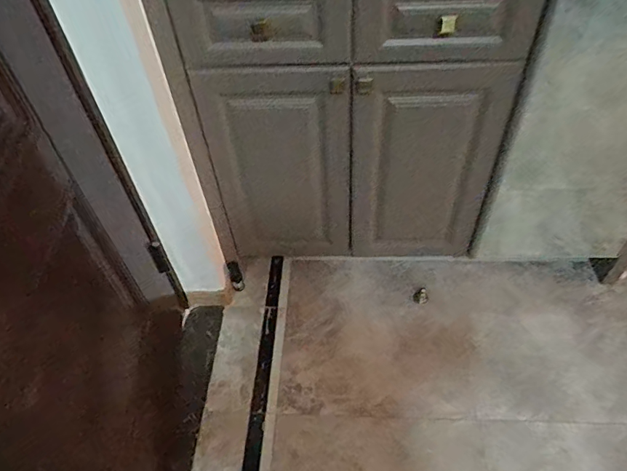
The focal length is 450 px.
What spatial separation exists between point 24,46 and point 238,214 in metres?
0.71

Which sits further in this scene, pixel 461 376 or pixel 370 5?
pixel 461 376

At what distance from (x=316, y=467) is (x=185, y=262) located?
0.75 metres

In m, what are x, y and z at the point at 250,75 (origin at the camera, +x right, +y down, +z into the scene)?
(-0.153, -0.390, 1.096)

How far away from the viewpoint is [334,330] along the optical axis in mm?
1542

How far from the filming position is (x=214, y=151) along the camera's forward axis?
49.40 inches

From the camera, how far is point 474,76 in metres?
1.05

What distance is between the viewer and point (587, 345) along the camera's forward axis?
1528 millimetres

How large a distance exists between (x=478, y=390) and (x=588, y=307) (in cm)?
56.9

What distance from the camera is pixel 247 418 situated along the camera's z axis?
4.433 ft

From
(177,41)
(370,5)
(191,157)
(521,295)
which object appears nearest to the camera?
(370,5)

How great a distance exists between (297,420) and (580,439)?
832 millimetres

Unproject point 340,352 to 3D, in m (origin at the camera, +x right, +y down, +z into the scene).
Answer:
(0.091, 0.392, 1.505)

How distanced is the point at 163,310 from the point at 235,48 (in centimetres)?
88.5

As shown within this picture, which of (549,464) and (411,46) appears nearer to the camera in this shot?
(411,46)

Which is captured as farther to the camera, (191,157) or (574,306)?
(574,306)

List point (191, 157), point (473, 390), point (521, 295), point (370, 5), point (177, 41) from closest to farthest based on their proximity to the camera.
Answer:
point (370, 5), point (177, 41), point (191, 157), point (473, 390), point (521, 295)

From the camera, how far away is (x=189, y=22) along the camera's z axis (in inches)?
39.26

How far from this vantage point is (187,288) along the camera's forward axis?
1564 mm

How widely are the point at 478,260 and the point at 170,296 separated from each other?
45.61 inches

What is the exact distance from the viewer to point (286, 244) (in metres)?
1.55

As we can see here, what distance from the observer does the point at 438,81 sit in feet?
3.77

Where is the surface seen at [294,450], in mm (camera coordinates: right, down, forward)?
(-53, 618, 1289)
